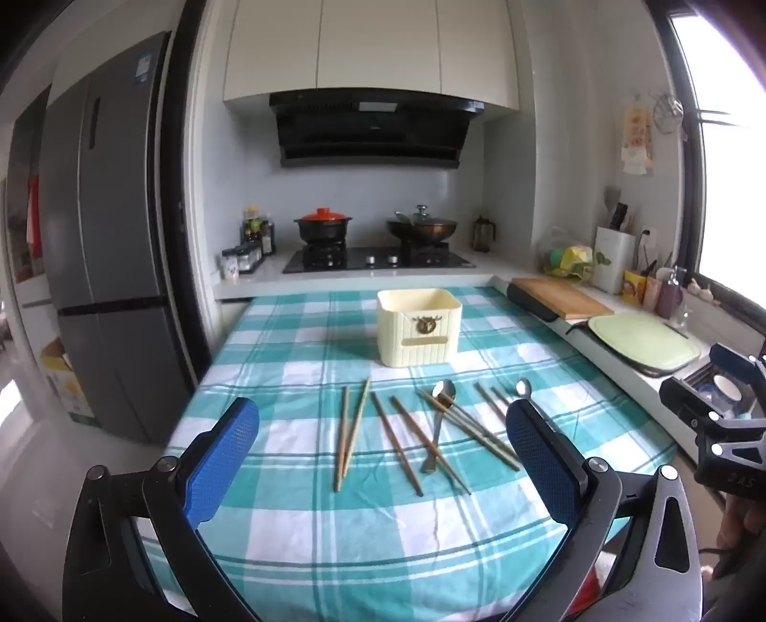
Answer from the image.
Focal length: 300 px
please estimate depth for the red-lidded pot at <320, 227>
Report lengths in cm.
113.9 cm
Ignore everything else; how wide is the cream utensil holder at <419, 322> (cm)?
16.6 cm
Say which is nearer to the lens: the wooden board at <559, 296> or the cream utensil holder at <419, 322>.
the cream utensil holder
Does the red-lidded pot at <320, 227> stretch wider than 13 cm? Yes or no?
yes
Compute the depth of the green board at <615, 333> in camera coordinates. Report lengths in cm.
56.1 cm
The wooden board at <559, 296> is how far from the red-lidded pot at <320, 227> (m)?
0.914 m
